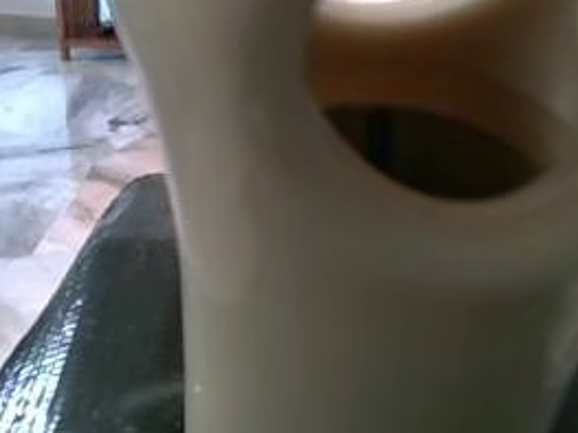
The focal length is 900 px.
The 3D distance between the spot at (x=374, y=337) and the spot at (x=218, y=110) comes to 0.02 meters.
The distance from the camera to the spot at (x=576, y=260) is 0.06 meters.
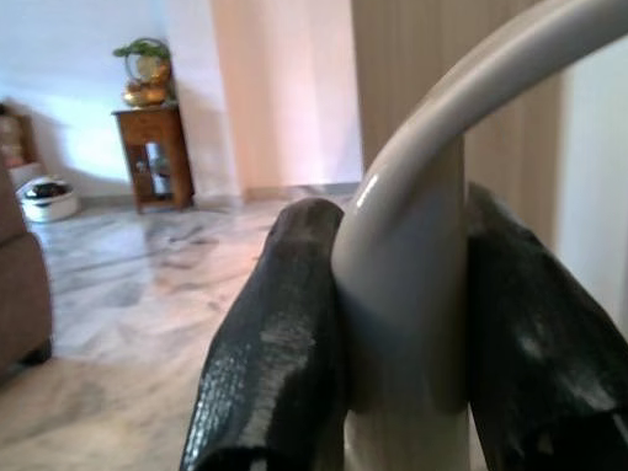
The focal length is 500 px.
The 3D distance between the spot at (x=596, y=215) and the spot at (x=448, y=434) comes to 0.91 meters.
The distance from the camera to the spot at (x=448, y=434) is 0.08 meters.
